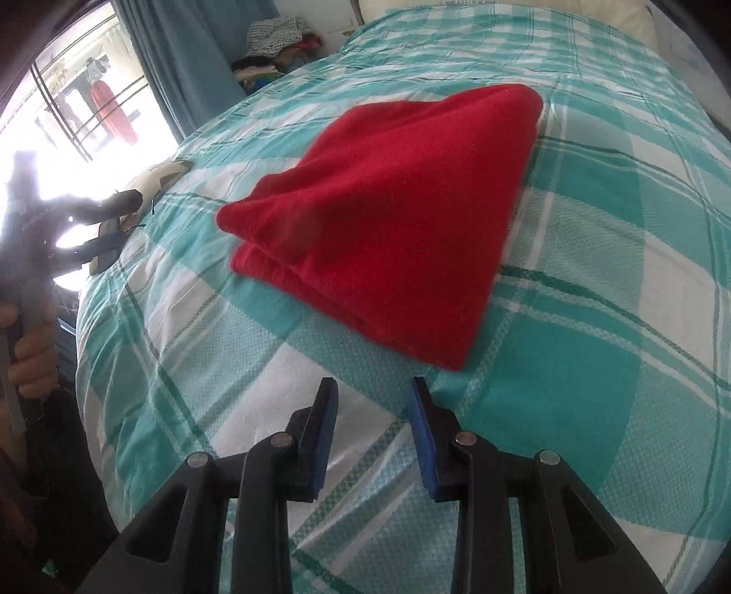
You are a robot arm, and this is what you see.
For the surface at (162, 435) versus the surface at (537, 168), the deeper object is the surface at (537, 168).
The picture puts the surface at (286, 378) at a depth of 5.2 inches.
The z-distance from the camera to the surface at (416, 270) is 4.8 inches.
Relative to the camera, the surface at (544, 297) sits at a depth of 4.4 inches.
